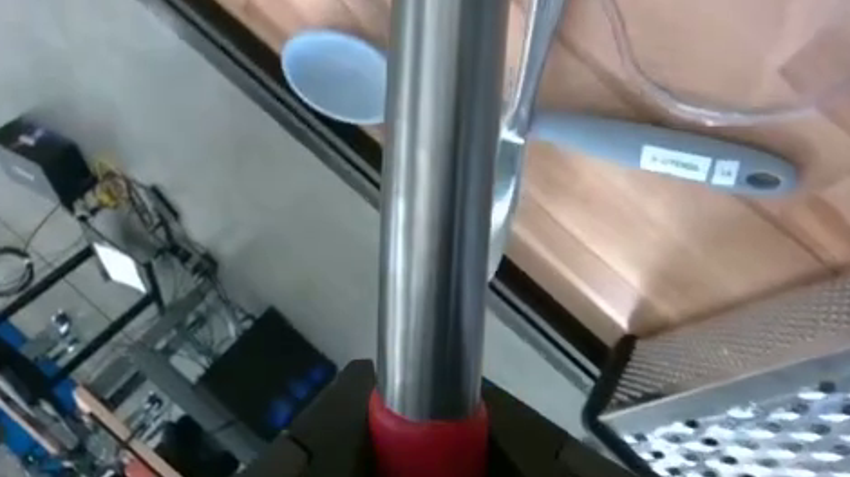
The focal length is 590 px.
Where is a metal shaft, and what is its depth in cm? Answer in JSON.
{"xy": [440, 168], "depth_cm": 6.7}
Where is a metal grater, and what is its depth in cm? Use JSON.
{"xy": [785, 403], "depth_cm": 25.0}
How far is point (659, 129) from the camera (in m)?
0.26
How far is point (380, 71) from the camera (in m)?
0.33
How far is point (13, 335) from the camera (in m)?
2.95
